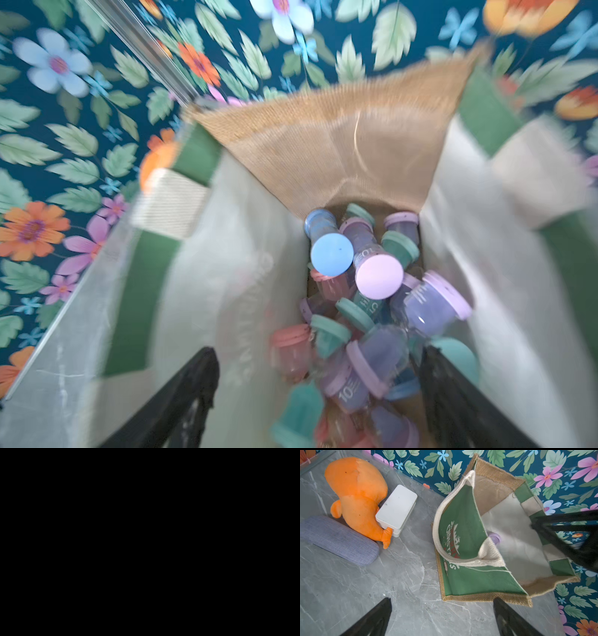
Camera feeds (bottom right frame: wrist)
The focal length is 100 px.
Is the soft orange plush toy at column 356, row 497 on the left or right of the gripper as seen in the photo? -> left
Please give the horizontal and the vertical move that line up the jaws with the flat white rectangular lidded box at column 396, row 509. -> 13.4 centimetres to the left, then 3.5 centimetres up
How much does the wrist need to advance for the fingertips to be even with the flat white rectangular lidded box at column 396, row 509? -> approximately 24.2 centimetres
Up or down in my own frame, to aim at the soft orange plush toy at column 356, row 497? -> up
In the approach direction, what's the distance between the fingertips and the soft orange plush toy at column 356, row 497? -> approximately 20.7 centimetres
